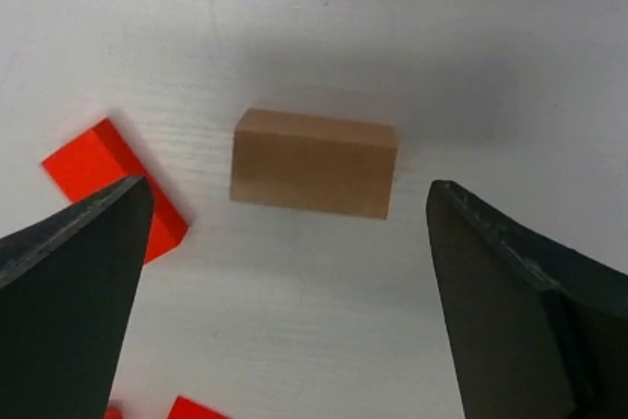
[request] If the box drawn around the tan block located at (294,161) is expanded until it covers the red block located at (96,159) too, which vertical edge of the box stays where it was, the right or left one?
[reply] right
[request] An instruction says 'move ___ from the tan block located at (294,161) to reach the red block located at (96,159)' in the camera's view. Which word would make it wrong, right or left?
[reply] right
